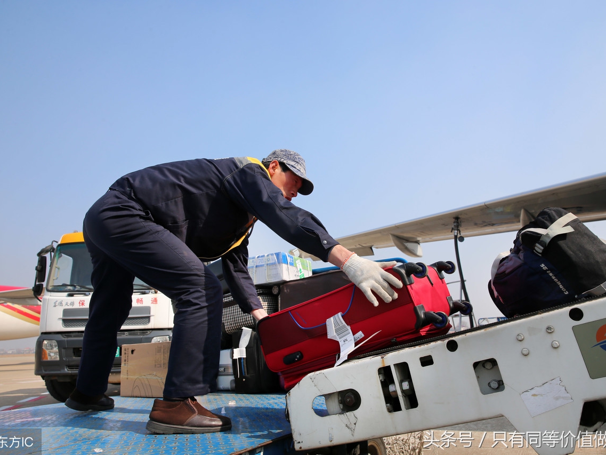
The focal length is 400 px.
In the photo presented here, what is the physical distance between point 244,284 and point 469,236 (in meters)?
8.20

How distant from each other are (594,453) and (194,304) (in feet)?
10.5

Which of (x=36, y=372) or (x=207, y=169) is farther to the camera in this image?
(x=36, y=372)

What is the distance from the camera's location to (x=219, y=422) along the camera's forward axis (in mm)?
1885

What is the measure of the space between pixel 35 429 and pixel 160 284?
35.5 inches

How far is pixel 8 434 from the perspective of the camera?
185cm

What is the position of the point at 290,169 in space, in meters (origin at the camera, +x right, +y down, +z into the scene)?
(-0.08, -0.35, 2.41)

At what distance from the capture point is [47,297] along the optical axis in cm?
603

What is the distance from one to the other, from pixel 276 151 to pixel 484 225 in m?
7.32

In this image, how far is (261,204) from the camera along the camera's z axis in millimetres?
1945

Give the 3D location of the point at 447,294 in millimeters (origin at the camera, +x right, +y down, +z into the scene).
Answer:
(776, 361, 2111)

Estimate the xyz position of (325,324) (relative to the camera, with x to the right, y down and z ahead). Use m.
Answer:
(0.11, 0.46, 1.88)

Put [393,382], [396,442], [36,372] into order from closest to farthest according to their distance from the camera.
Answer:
[393,382] < [396,442] < [36,372]

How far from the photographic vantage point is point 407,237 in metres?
9.69

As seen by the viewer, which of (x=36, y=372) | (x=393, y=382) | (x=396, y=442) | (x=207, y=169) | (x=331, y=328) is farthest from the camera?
(x=36, y=372)

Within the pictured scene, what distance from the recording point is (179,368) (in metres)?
1.89

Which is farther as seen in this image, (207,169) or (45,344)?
(45,344)

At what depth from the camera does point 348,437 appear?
1525 millimetres

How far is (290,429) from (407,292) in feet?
2.81

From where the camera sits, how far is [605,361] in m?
1.19

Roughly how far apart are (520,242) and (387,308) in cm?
69

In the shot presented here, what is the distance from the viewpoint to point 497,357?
52.0 inches

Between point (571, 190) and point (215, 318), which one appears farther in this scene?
point (571, 190)
